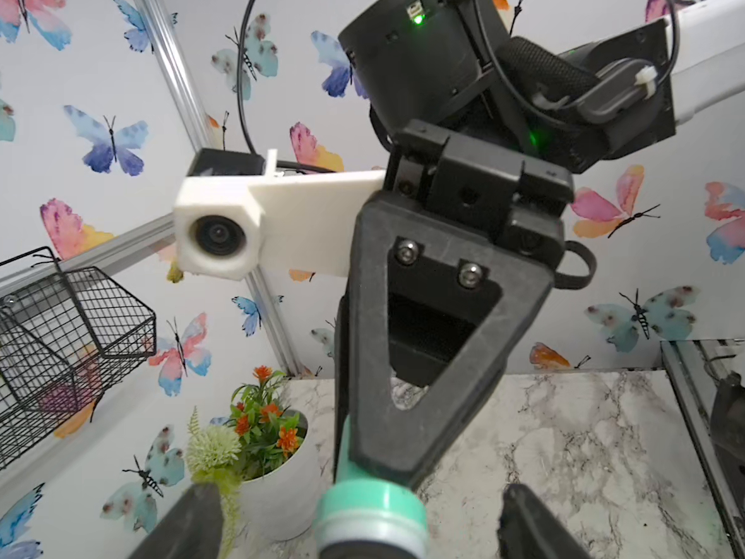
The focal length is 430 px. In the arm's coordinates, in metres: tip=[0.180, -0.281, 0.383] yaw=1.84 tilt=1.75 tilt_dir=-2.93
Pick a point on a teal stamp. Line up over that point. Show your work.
Teal stamp: at (370, 528)
Where the gripper would land: (352, 499)
Gap right in the picture ≈ 0.005 m
Gap up in the picture ≈ -0.014 m
Picture right, in the arm's axes = (cos(yaw), sin(yaw)) = (cos(1.84), sin(1.84)) = (-0.266, 0.964)
Picture up, in the arm's axes = (-sin(yaw), cos(yaw)) = (-0.964, -0.266)
Move = gap right × picture right + gap up × picture up = 0.005 × (-0.266, 0.964) + (-0.014) × (-0.964, -0.266) = (0.012, 0.009) m
New position = tip + move = (0.180, -0.281) + (0.012, 0.009) = (0.192, -0.272) m
Length of the move = √(0.012² + 0.009²) = 0.015 m
Lined up before moving (within 0.02 m)? 0.015 < 0.02, so yes
